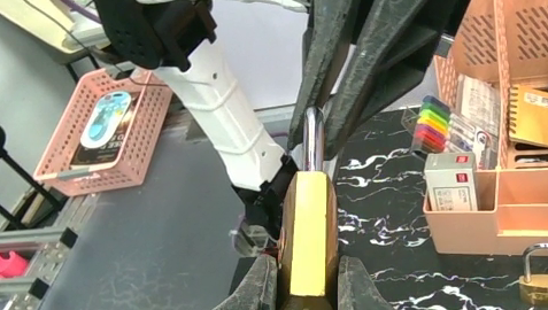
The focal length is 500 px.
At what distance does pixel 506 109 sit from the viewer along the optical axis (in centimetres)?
67.3

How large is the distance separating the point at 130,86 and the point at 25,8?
1582mm

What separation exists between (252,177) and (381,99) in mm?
421

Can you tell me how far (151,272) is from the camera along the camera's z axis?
0.827m

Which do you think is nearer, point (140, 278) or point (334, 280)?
point (334, 280)

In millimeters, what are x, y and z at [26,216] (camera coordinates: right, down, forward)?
(-1126, 291, 2429)

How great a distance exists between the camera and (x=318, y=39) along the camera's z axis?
0.187m

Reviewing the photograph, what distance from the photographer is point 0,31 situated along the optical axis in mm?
2589

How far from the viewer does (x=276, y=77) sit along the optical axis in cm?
96.2

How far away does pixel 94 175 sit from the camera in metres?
0.995

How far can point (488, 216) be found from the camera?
0.539 meters

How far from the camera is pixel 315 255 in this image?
0.124 meters

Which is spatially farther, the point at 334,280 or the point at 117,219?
the point at 117,219

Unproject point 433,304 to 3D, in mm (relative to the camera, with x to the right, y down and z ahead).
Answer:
(195, 182, 575)

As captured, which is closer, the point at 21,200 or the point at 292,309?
the point at 292,309

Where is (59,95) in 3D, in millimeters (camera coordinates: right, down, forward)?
(-1108, -299, 2806)

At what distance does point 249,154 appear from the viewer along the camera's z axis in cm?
61.5

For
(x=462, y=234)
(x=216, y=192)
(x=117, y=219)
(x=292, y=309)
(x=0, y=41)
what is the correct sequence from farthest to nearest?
(x=0, y=41) > (x=117, y=219) > (x=216, y=192) > (x=462, y=234) > (x=292, y=309)

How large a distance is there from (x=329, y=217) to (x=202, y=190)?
0.800 metres

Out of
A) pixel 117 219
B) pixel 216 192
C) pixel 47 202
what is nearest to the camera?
pixel 216 192

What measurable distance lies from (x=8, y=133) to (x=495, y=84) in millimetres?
2386

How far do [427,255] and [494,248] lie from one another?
87 mm

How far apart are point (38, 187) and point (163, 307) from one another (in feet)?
5.571
